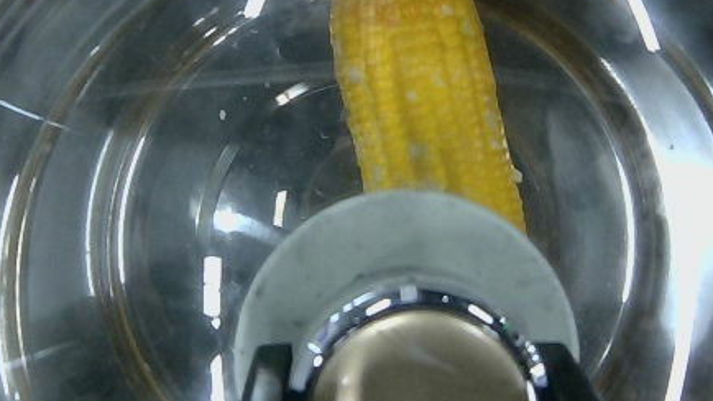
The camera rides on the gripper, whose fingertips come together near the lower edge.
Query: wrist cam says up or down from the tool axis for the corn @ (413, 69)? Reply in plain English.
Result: Up from the camera's view.
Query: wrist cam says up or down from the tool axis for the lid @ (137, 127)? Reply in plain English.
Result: Up from the camera's view.
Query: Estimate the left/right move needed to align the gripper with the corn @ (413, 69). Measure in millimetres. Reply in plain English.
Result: That's 6 mm right.
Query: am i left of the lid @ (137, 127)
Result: no
